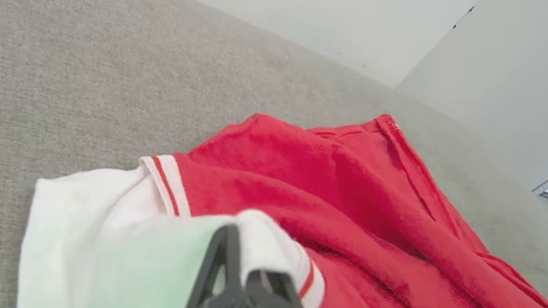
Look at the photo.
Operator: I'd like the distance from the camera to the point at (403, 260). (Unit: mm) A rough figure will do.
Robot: 261
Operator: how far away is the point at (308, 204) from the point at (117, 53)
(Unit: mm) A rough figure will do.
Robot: 152
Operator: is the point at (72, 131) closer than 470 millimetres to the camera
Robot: yep
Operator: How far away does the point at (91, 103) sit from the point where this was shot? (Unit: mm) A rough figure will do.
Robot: 226
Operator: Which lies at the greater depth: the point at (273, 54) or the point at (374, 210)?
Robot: point at (273, 54)
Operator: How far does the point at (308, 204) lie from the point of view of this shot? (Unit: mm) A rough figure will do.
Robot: 237
